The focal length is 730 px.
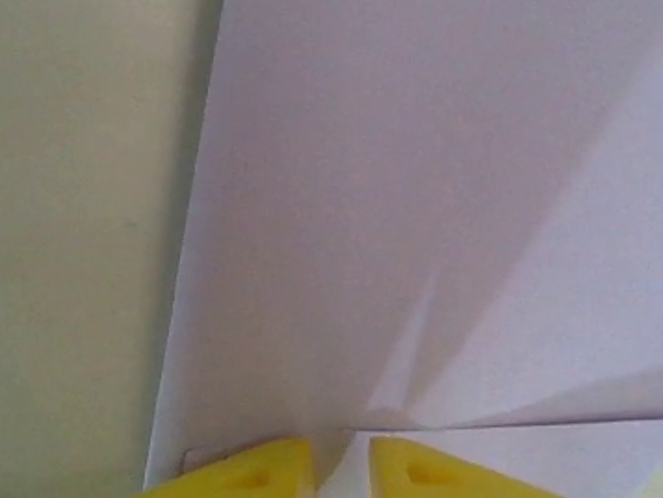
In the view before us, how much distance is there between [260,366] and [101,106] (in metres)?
0.036

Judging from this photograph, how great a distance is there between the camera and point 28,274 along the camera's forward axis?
0.247ft

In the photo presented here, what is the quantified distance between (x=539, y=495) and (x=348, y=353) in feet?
0.097

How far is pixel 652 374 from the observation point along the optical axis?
0.125 meters

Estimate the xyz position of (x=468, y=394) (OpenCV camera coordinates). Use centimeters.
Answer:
(2.0, 2.1, 10.7)

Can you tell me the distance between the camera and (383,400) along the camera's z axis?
3.94 inches

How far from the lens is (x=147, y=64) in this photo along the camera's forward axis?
0.075 m

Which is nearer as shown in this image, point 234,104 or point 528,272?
point 234,104

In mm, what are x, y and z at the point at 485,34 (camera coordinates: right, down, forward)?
(20, -27, 92)

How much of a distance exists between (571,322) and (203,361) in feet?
0.190

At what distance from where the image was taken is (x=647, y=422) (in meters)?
0.127

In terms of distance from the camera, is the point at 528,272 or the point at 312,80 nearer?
the point at 312,80

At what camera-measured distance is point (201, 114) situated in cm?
7.9

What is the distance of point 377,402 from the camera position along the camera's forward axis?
0.327 ft

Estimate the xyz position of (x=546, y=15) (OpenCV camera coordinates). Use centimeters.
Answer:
(2.9, -3.1, 9.5)

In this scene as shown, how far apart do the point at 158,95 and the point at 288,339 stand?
1.31 inches

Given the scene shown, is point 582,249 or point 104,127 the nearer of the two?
point 104,127

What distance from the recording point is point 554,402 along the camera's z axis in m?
0.115

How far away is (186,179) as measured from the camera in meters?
0.080

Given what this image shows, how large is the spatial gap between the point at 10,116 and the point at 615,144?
3.24 inches
